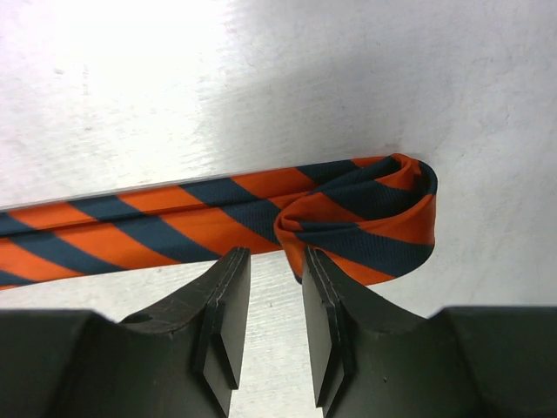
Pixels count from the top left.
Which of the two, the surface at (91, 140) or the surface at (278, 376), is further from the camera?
The surface at (278, 376).
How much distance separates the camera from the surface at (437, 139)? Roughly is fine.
About 7 inches.
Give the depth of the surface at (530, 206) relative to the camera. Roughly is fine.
About 7 inches.
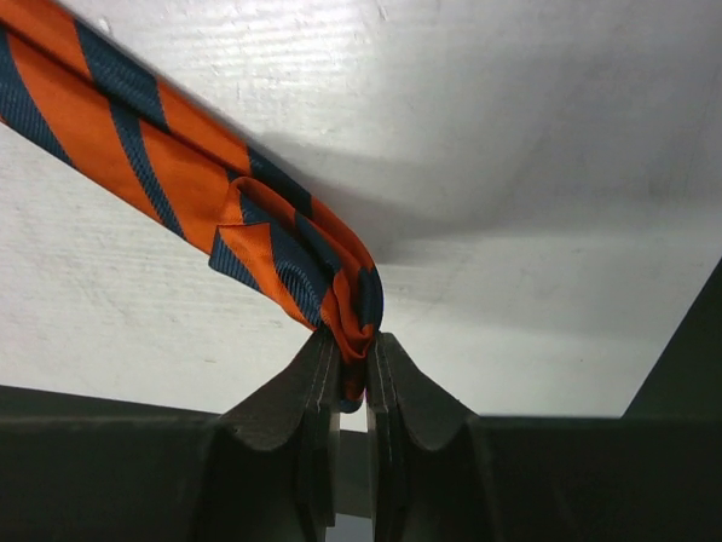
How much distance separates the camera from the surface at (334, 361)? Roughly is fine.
About 5 inches.
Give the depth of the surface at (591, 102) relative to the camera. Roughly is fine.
About 5 inches.
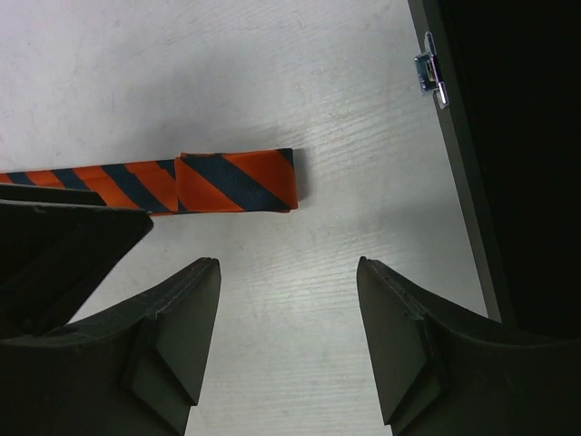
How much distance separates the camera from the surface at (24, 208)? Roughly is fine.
About 6 inches.
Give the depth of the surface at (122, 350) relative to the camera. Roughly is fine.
About 3 inches.
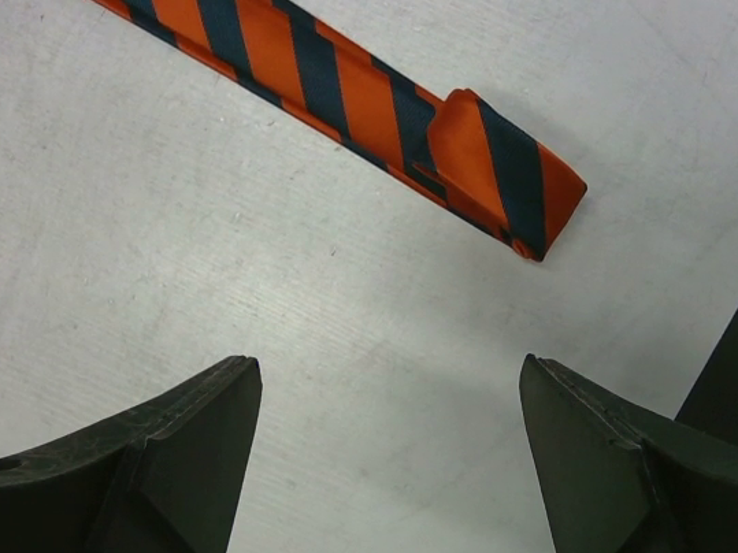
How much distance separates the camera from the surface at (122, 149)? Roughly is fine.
About 11 inches.
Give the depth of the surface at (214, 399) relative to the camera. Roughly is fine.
About 5 inches.
